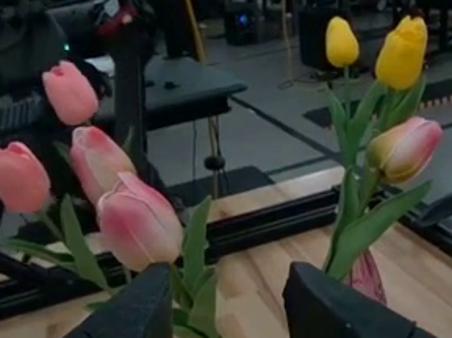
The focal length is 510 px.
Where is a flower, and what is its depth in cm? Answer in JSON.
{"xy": [138, 219], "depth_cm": 20.8}
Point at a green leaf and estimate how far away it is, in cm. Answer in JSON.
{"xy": [360, 235], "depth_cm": 31.1}
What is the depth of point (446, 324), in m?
0.543
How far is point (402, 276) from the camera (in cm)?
62.9
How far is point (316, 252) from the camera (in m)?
0.708
